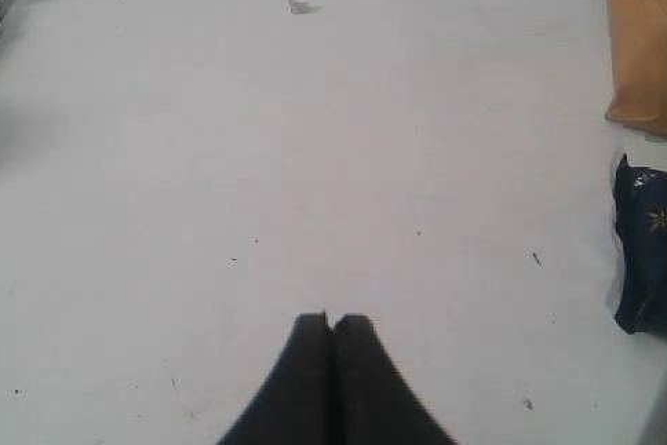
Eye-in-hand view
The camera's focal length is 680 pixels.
axial distance tip to the small pale scrap at pixel (301, 6)	44.4 centimeters
the small pale scrap at pixel (301, 6) sideways distance from gripper	1.9 centimeters left
